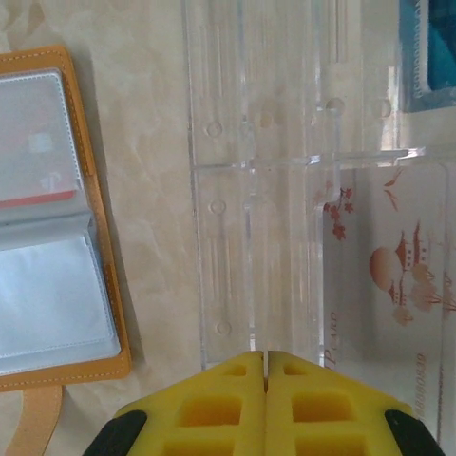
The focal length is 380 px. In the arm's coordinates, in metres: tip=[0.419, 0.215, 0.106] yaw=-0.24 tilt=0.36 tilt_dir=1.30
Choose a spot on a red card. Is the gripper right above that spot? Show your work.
Red card: pixel (13, 203)
Going straight down, the gripper lands at: (258, 286)
Offset right in the image ~ -0.114 m
Offset up in the image ~ 0.042 m
Image right, in the arm's axes = (cos(yaw), sin(yaw)) = (cos(-0.24), sin(-0.24)) = (0.971, -0.238)
Image up, in the arm's axes = (-sin(yaw), cos(yaw)) = (0.238, 0.971)
Move = offset right * image right + offset up * image up = -0.114 * (0.971, -0.238) + 0.042 * (0.238, 0.971) = (-0.101, 0.068) m
Goal = tip + move = (0.419, 0.215) + (-0.101, 0.068) = (0.318, 0.283) m
Distance to move = sqrt((-0.101)**2 + 0.068**2) = 0.122 m
Lined up (within 0.02 m)? 0.122 >= 0.02, so no
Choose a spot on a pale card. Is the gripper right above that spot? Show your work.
Pale card: pixel (388, 275)
Going straight down, the gripper lands at: (258, 286)
Offset right in the image ~ 0.036 m
Offset up in the image ~ 0.022 m
Image right, in the arm's axes = (cos(yaw), sin(yaw)) = (cos(-0.24), sin(-0.24)) = (0.971, -0.238)
Image up, in the arm's axes = (-sin(yaw), cos(yaw)) = (0.238, 0.971)
Move = offset right * image right + offset up * image up = 0.036 * (0.971, -0.238) + 0.022 * (0.238, 0.971) = (0.040, 0.013) m
Goal = tip + move = (0.419, 0.215) + (0.040, 0.013) = (0.459, 0.228) m
Distance to move = sqrt(0.040**2 + 0.013**2) = 0.042 m
Lined up (within 0.02 m)? 0.042 >= 0.02, so no
